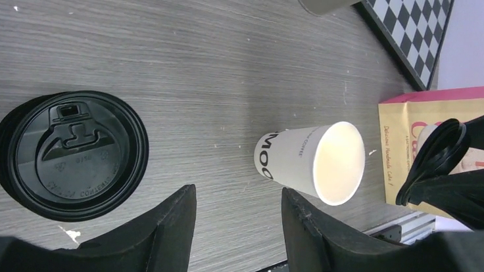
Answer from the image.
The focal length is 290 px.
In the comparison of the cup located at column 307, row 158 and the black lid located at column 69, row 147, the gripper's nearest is the black lid.
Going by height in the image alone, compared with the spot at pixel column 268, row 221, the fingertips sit higher.
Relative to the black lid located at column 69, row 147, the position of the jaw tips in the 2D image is lower.
